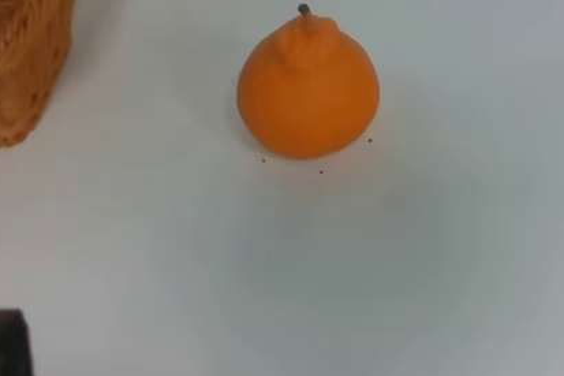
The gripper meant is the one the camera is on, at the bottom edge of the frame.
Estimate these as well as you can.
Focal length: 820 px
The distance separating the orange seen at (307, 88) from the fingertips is 34.1 centimetres.
